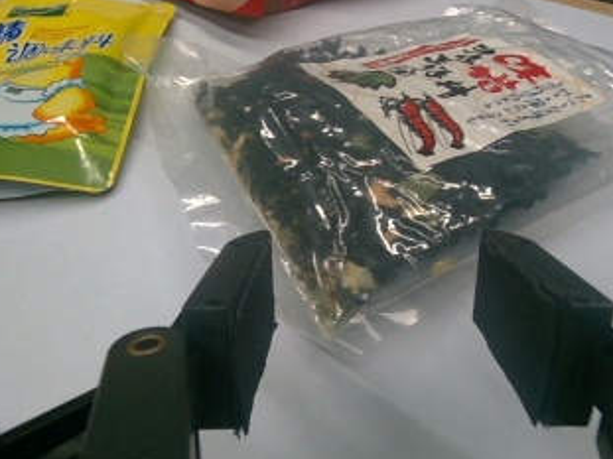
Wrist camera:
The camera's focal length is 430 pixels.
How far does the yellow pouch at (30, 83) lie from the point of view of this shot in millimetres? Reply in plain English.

It's about 217 mm away.

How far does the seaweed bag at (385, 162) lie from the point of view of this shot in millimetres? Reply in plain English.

It's about 162 mm away.

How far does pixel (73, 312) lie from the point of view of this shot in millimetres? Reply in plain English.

It's about 158 mm away.

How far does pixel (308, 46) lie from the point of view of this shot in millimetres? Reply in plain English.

It's about 239 mm away.

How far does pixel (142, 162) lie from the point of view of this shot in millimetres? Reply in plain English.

It's about 212 mm away.

